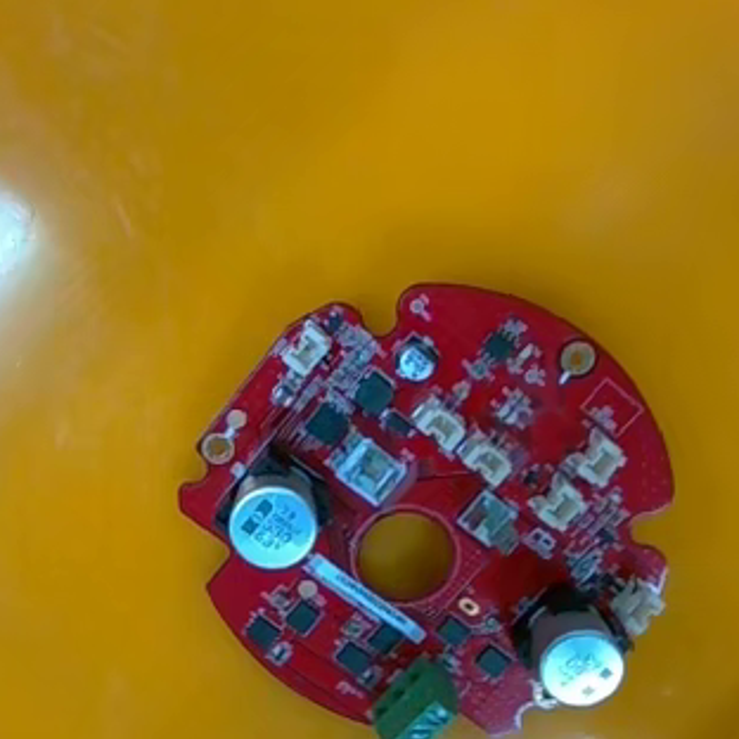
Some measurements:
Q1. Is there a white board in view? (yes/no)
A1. No.

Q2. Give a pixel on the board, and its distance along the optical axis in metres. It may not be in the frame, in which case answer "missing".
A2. <429, 505>, 0.179 meters

